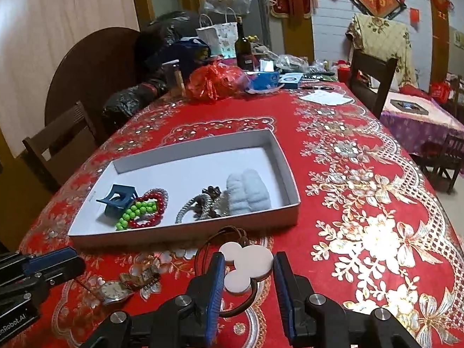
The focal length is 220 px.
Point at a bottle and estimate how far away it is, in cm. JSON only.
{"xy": [243, 51], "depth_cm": 81.2}
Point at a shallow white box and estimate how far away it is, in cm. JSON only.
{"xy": [185, 167], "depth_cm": 38.4}
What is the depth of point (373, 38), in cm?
167.4
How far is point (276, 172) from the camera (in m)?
0.338
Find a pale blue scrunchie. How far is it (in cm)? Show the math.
Pixel: (247, 193)
Endpoints: (228, 194), (266, 187)
Size in pixels = √((266 - 228)² + (194 - 187)²) = 39 px
Real size ≈ 4.6 cm
Distance from the camera = focal length × real size / size in pixels = 220 × 4.6 / 39 = 25.9 cm
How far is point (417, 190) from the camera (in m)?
0.266
